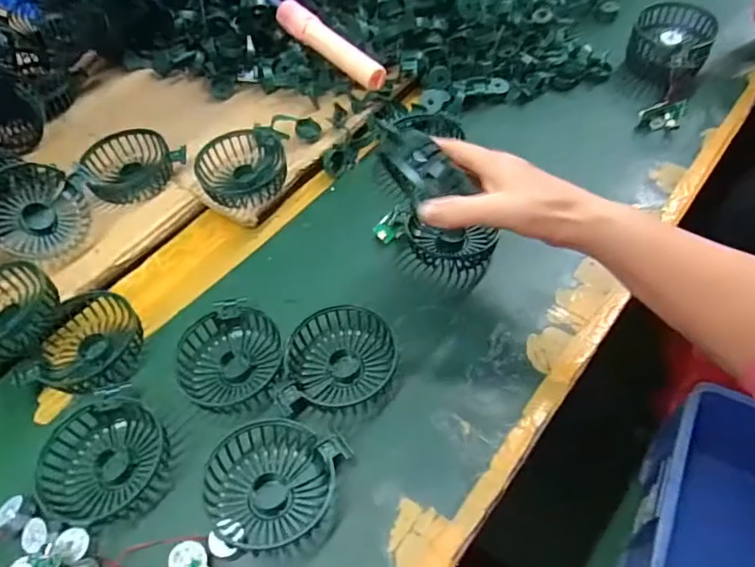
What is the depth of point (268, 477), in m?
0.355
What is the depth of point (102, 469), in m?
0.378
